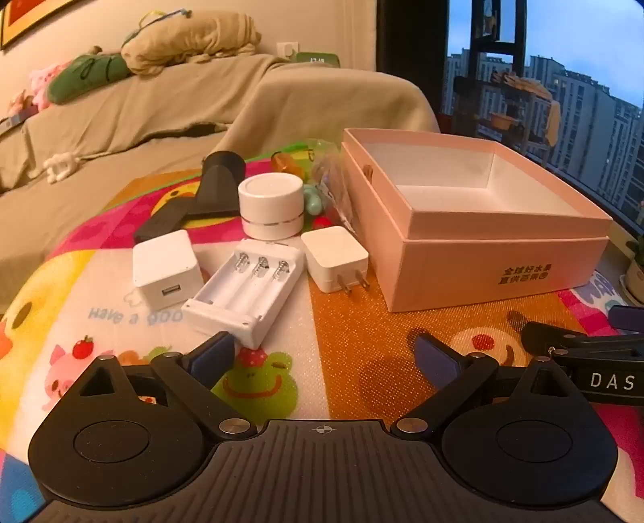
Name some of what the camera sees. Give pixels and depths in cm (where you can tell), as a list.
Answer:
- window (583,100)
- white battery charger (245,289): 18.4 cm
- pink cardboard box (475,229): 14.2 cm
- white round puck (270,207): 21.9 cm
- white USB cube (167,270): 16.8 cm
- draped sofa (161,112): 80.7 cm

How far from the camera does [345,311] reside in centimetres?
17.6

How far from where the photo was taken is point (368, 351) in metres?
0.153

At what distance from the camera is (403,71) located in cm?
69.1

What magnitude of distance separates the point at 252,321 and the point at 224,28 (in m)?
1.003

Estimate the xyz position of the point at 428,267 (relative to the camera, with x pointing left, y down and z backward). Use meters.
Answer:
(-0.055, 0.001, -0.152)

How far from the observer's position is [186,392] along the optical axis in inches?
2.83

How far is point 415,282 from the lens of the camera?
0.516 feet

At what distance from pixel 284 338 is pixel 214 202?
0.166 m

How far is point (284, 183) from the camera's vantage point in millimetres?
231

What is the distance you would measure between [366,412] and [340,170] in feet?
0.680

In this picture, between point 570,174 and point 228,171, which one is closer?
point 228,171

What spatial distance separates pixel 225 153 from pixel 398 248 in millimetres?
213

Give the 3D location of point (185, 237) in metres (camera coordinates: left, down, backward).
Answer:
(0.097, -0.020, -0.198)

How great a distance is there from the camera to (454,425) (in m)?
0.058

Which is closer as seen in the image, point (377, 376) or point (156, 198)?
point (377, 376)

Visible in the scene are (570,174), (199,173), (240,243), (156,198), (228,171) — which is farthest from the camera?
(570,174)

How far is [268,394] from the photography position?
13.1 centimetres
